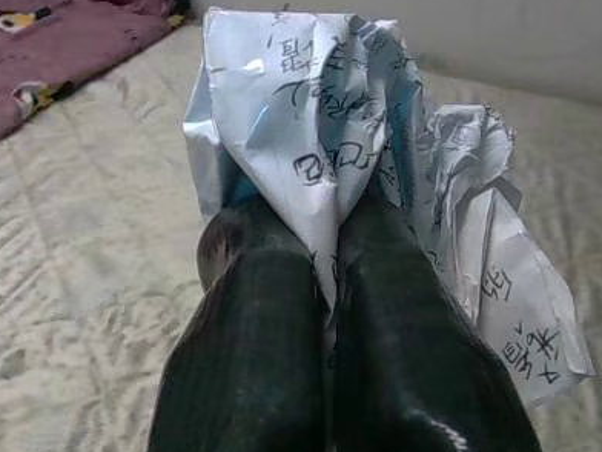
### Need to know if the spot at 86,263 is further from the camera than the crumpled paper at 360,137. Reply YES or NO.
YES.

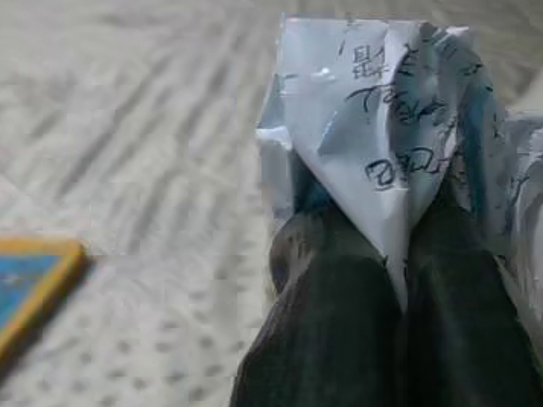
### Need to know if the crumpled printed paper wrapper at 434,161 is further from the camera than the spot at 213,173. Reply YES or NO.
NO.

